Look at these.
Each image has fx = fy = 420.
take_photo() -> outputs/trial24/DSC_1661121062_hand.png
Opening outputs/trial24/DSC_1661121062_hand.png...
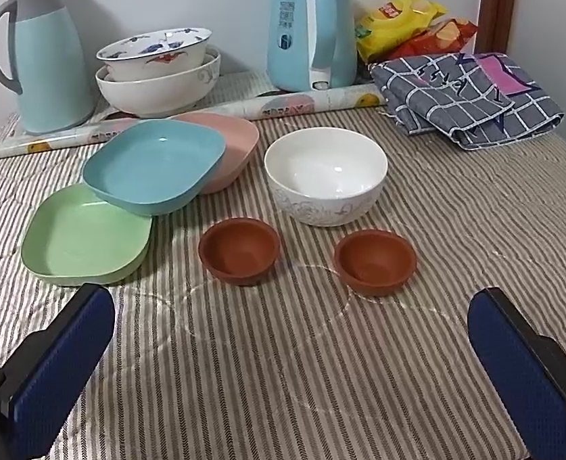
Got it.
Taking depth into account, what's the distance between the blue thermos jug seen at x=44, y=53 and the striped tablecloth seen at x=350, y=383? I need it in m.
0.570 metres.
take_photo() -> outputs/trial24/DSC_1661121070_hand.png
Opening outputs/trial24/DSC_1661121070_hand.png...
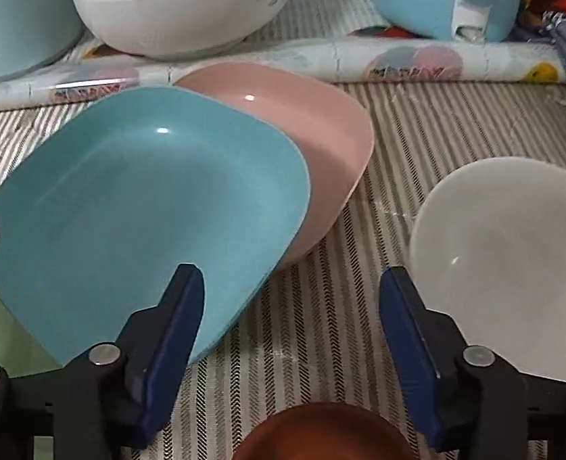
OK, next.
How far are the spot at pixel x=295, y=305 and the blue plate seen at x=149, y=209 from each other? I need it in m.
0.087 metres.
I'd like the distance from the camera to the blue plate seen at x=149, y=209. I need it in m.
0.201 metres.
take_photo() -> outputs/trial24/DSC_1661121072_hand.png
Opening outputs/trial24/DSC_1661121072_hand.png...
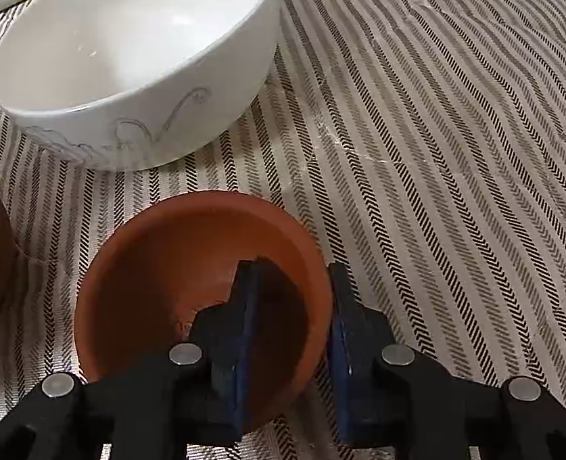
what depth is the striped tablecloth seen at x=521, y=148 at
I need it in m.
0.148 metres.
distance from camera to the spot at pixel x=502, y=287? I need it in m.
0.124 metres.
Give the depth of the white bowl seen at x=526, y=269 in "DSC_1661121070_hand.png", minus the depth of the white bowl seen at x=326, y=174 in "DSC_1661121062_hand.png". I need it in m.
-0.245 metres.
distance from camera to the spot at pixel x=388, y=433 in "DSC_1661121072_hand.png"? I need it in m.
0.070 metres.
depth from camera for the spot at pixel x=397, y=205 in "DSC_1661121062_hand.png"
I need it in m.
0.444 metres.
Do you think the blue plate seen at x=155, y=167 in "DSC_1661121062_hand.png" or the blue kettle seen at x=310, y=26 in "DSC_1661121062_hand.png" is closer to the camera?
The blue plate.
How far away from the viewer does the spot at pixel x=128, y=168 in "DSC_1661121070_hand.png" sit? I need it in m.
0.212 metres.
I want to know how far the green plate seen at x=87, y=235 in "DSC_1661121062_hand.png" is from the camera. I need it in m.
0.410 metres.
